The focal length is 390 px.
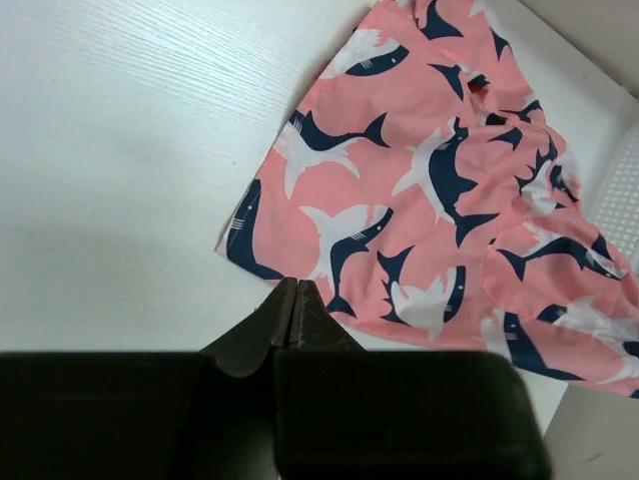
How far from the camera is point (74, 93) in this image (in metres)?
0.302

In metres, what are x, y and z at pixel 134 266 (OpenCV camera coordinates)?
(-0.170, 0.024, 0.356)

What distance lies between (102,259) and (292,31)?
0.268m

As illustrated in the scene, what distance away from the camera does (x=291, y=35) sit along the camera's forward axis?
35.9cm

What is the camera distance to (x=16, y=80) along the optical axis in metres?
0.285

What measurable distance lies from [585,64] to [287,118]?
0.431 m

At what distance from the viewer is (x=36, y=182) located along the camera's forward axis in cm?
30.7

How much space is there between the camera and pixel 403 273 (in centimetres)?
43.0

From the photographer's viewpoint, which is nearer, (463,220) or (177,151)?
(177,151)

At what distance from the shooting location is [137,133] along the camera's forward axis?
32.8 cm

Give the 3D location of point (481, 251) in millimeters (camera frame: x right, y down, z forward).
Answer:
(190, 13, 462)

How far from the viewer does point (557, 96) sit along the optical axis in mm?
527

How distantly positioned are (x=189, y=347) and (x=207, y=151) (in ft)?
0.655

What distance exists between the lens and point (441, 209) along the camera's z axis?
43.4 cm

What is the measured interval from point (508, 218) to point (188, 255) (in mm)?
361

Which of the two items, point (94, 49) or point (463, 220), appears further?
point (463, 220)

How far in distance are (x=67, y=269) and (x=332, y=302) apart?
9.90 inches

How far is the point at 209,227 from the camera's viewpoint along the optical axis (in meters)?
0.377

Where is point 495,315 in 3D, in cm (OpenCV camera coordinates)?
(20.8, 8.9, 46.5)

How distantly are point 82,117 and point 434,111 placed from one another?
0.321 meters

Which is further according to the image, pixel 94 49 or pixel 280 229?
pixel 280 229

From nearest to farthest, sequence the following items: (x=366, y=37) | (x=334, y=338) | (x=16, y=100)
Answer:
(x=334, y=338)
(x=16, y=100)
(x=366, y=37)

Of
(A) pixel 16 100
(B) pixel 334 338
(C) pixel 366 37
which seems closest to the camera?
(B) pixel 334 338
